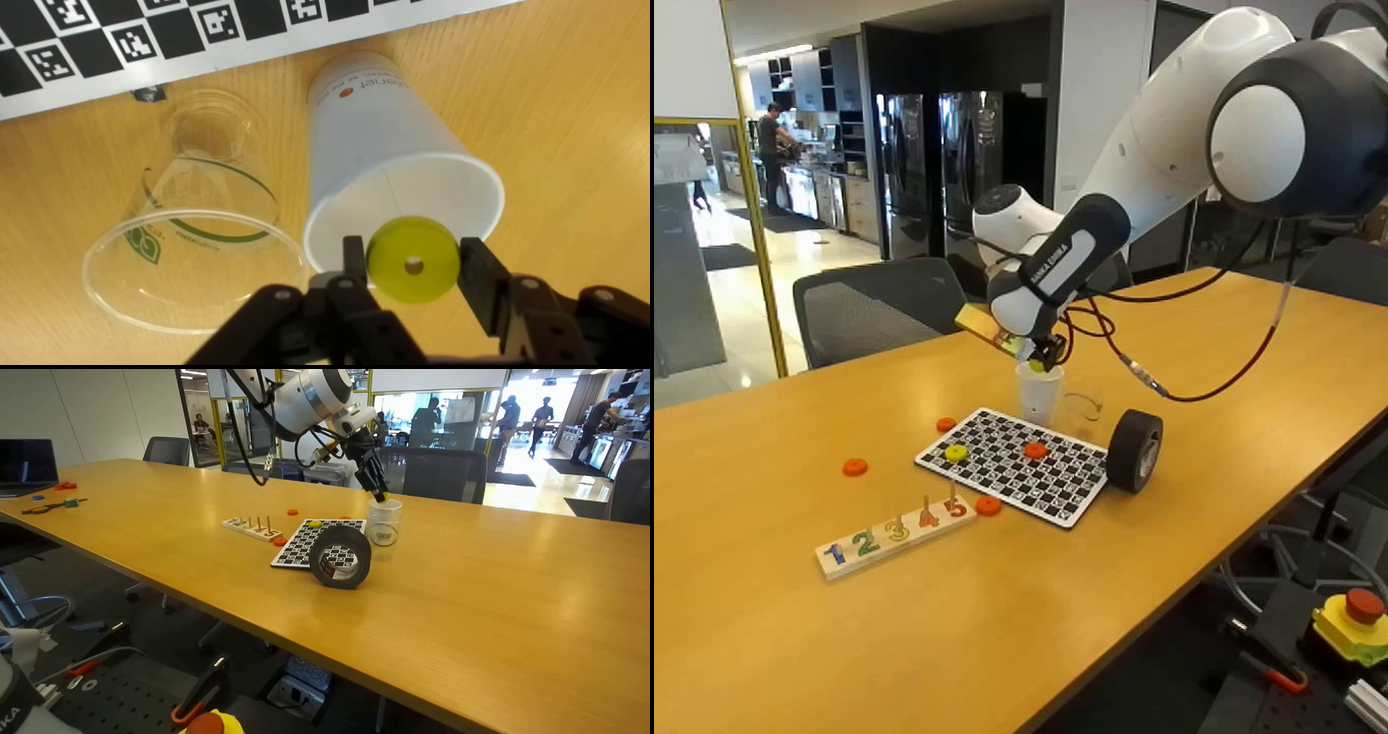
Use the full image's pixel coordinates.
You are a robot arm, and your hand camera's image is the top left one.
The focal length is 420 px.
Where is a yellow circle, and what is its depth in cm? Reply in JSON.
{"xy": [413, 284], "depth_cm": 16.2}
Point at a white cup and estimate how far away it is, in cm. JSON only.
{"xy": [363, 117], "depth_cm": 17.9}
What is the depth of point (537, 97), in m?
0.276
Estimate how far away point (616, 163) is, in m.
0.338
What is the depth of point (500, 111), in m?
0.279
